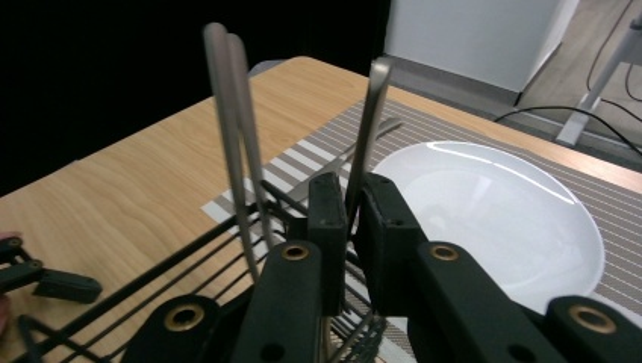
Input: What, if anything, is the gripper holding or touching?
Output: It is gripping the handle of a metal utensil.
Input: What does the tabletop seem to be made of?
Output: Light-coloured wood
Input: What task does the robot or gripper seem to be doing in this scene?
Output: It seems to be moving cutlery between a wire rack and a place setting.
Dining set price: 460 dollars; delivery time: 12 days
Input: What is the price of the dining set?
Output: 460 dollars
Input: How far away does the white plate seen at (523,227) sit from the point where this was shot, in millimeters?
Output: The white plate seen at (523,227) appears at a camera distance of 299 mm.
